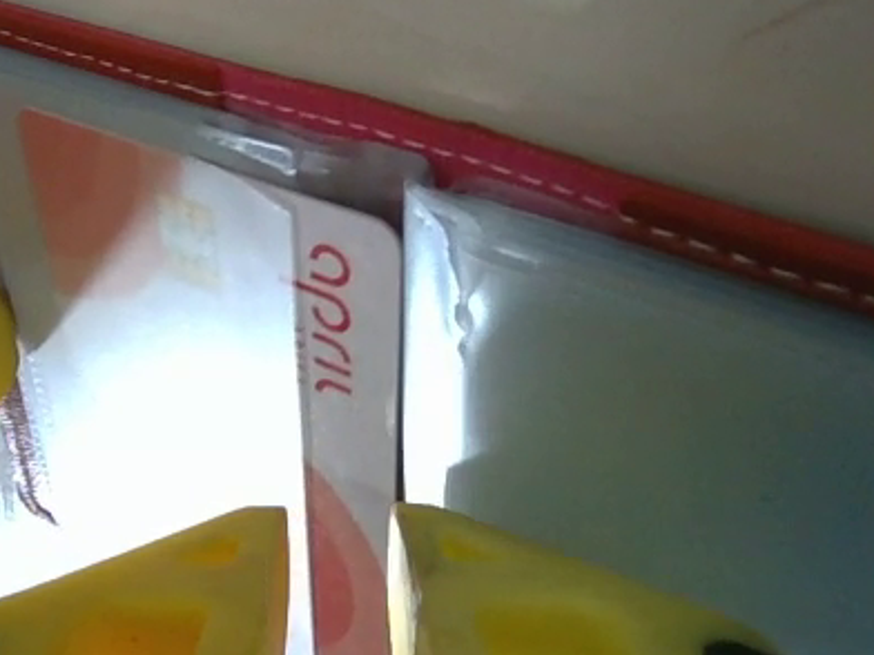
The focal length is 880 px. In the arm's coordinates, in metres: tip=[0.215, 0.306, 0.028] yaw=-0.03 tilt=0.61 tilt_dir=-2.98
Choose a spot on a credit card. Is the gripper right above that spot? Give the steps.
Credit card: pixel (204, 370)
Where the gripper would land: (394, 483)
Error right in the image ~ -0.029 m
Error up in the image ~ 0.003 m
Image right, in the arm's axes = (cos(yaw), sin(yaw)) = (cos(-0.03), sin(-0.03)) = (1.000, -0.030)
Image up, in the arm's axes = (-sin(yaw), cos(yaw)) = (0.030, 1.000)
Move = error right * image right + error up * image up = -0.029 * (1.000, -0.030) + 0.003 * (0.030, 1.000) = (-0.029, 0.004) m
New position = tip + move = (0.215, 0.306) + (-0.029, 0.004) = (0.186, 0.310) m
Distance to move = sqrt((-0.029)**2 + 0.004**2) = 0.029 m
Lined up (within 0.02 m)? 0.029 >= 0.02, so no
